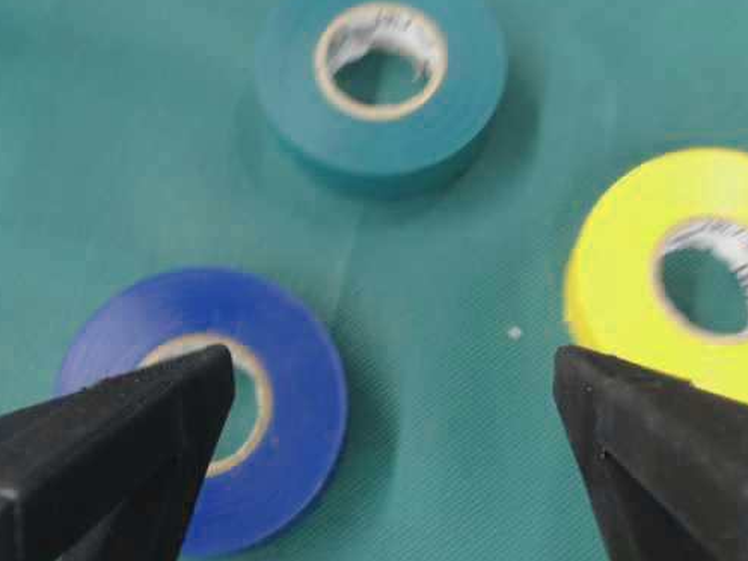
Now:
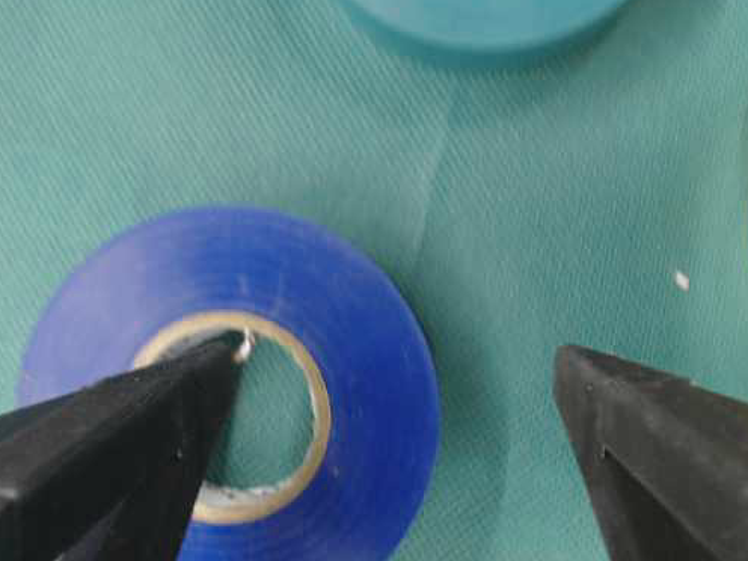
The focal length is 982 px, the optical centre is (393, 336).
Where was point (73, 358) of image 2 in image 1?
[95, 364]
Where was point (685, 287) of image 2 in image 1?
[516, 338]
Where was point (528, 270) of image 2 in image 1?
[411, 325]
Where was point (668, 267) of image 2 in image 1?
[505, 325]
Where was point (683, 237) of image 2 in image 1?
[515, 304]
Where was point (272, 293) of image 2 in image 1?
[235, 323]
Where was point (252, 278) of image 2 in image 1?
[222, 313]
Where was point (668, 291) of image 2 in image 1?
[505, 341]
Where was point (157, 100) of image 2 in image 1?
[162, 211]
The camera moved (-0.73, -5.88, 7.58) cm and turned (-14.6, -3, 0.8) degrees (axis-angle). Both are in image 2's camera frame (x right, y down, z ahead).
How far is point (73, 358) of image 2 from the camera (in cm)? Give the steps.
Same point in image 1: (95, 364)
Lens distortion: small
Corrected for the turn = (95, 364) rotated by (14.6, 3, -0.8) degrees = (143, 115)
Shift in y = 115 - 358 = -243 px
Pixels from centre = 115 - 336 = -221 px
Depth = (focal length * move down - pixels from centre * move ahead) / shift = (982 * (-5.88) - (-221) * 7.58) / (-243) = (-5774.16 - (-1675.18)) / (-243) = -4098.98 / (-243) = 16.9 cm
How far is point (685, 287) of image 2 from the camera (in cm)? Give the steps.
Same point in image 1: (516, 338)
Lens distortion: small
Corrected for the turn = (516, 338) rotated by (14.6, 3, -0.8) degrees = (572, 79)
Shift in y = 79 - 287 = -208 px
Pixels from centre = 79 - 336 = -257 px
Depth = (focal length * move down - pixels from centre * move ahead) / shift = (982 * (-5.88) - (-257) * 7.58) / (-208) = (-5774.16 - (-1948.06)) / (-208) = -3826.1 / (-208) = 18.4 cm
